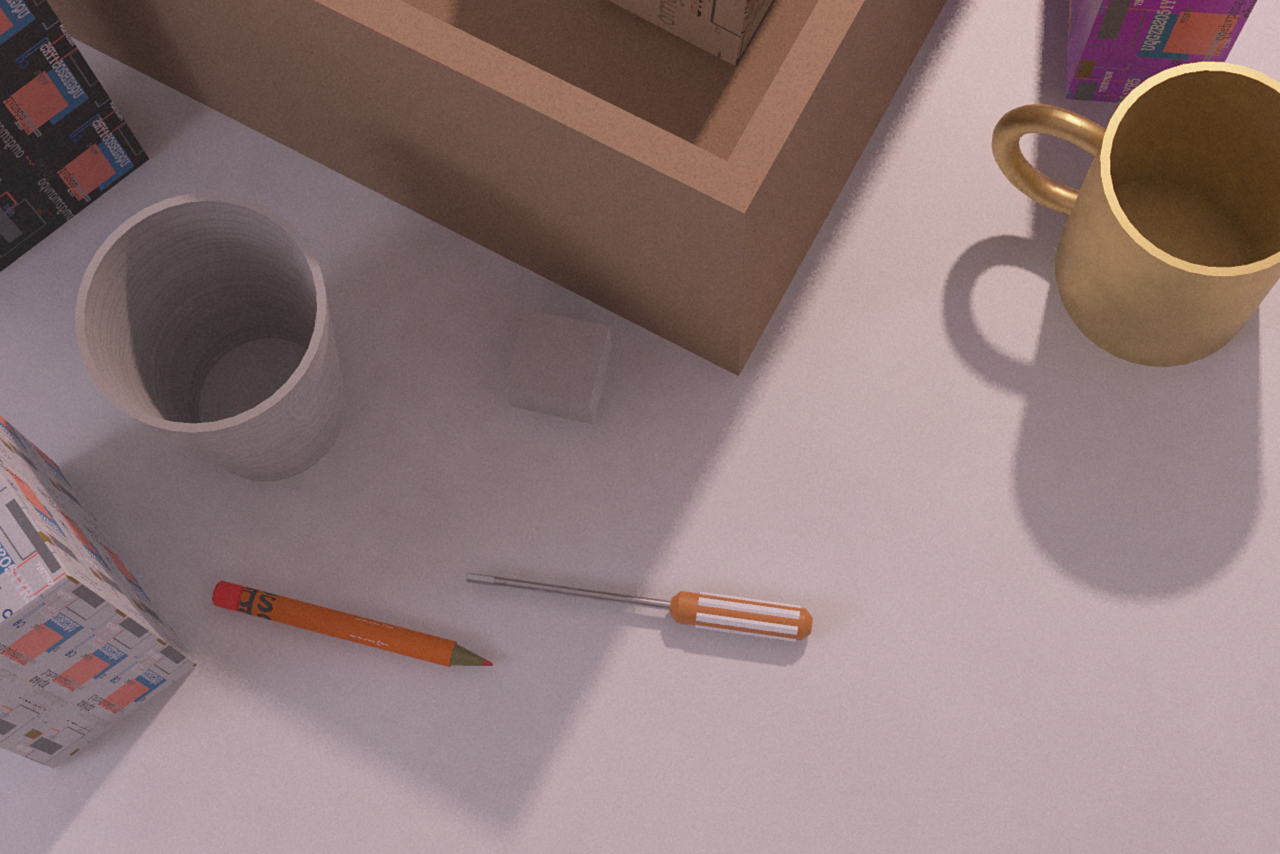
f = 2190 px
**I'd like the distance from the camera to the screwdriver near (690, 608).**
78.6 cm

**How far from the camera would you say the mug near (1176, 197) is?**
83.0 cm

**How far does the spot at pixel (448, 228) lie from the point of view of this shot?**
84.0 cm

